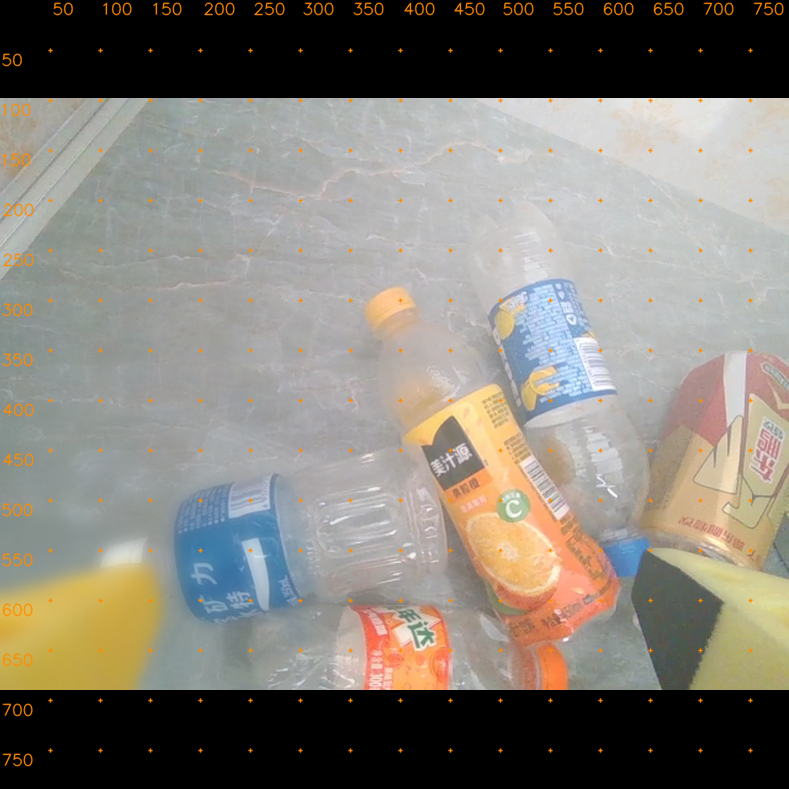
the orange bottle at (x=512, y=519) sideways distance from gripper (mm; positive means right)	58
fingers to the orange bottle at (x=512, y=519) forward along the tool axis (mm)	120
